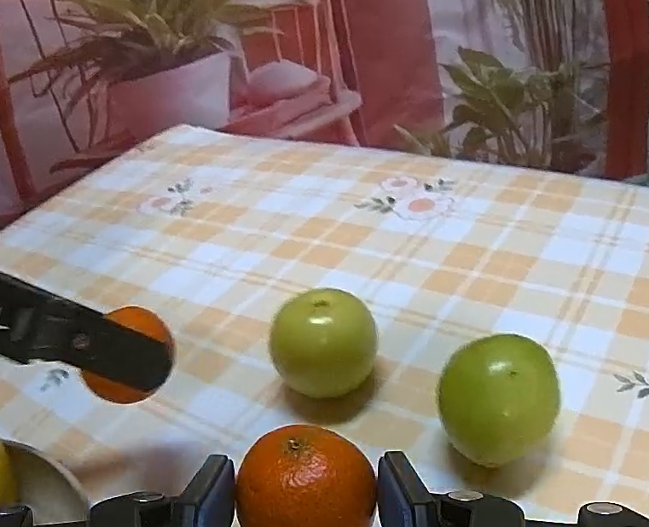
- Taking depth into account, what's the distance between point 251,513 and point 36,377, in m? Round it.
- It comes to 0.25 metres.
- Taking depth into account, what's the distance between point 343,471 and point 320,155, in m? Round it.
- It comes to 0.40 metres.
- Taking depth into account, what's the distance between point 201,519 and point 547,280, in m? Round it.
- It comes to 0.26 metres.
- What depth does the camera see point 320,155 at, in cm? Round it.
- Its depth is about 52 centimetres.
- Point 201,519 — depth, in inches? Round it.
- Roughly 4 inches from the viewpoint.
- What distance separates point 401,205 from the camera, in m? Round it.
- Roughly 0.41 metres from the viewpoint.
